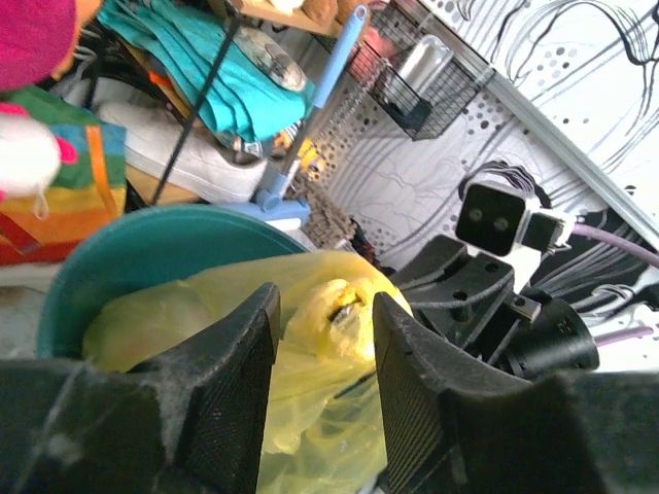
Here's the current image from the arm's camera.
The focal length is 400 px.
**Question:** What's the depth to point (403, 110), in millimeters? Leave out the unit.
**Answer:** 713

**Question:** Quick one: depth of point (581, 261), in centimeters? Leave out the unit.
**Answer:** 74.0

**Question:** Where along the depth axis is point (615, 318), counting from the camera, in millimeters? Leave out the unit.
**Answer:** 730

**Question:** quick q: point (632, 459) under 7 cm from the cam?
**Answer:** Yes

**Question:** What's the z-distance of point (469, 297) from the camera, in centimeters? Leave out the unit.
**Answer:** 20.0

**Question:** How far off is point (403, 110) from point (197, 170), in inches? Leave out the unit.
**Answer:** 14.7

